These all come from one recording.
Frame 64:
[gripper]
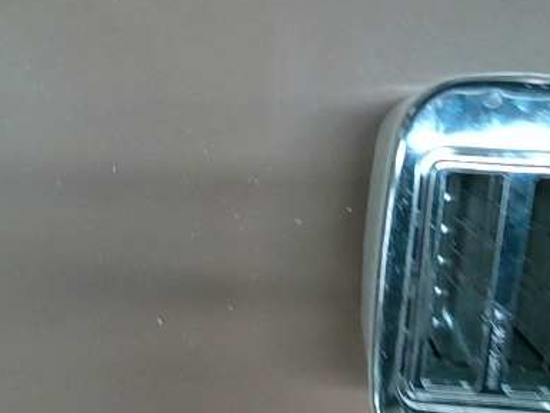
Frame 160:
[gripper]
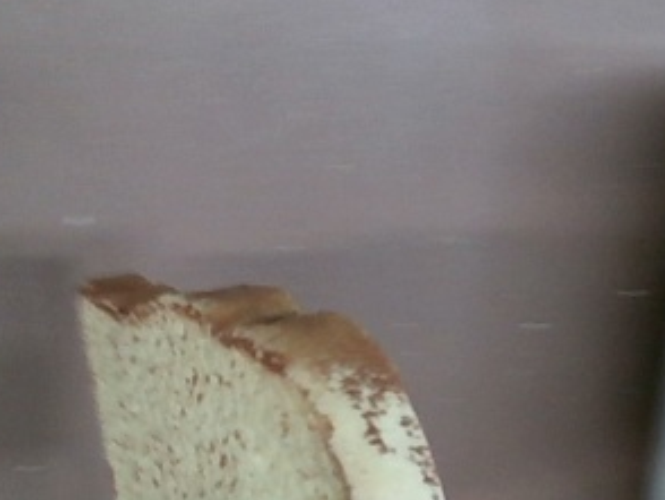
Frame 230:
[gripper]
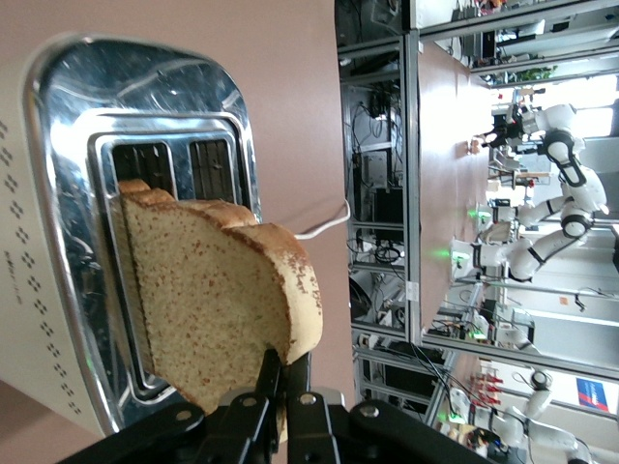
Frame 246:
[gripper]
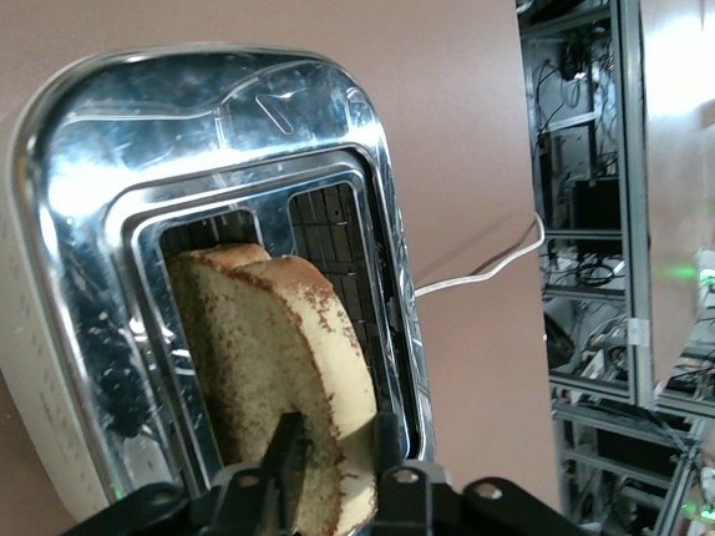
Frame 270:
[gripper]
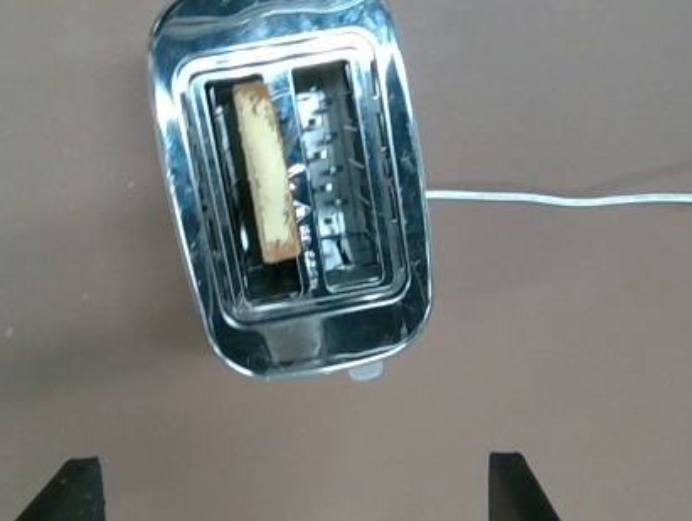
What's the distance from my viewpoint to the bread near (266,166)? about 383 millimetres
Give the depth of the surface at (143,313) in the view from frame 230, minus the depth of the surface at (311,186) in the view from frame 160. -101 millimetres
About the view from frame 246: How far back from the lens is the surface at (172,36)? about 330 millimetres
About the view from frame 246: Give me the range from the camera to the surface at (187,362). about 159 millimetres
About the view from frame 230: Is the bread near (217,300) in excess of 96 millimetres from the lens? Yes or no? yes
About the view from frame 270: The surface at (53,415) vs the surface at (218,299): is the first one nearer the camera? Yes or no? no
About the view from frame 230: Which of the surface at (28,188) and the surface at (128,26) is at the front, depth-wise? the surface at (28,188)
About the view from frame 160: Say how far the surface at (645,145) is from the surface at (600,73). about 37 millimetres
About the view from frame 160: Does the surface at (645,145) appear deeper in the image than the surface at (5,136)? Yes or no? yes
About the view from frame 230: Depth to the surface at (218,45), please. about 491 millimetres
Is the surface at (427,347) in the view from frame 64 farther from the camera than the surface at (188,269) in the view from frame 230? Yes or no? yes
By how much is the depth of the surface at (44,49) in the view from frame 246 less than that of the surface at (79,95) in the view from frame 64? 251 millimetres
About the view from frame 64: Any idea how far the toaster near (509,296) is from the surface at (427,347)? about 60 millimetres
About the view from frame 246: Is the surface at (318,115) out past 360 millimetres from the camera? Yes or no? no
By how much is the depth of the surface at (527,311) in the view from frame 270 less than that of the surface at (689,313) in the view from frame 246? 957 millimetres
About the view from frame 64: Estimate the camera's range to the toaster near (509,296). about 333 millimetres
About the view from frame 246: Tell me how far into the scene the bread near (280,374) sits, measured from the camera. about 156 millimetres
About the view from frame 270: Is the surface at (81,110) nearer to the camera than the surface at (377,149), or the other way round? the surface at (377,149)
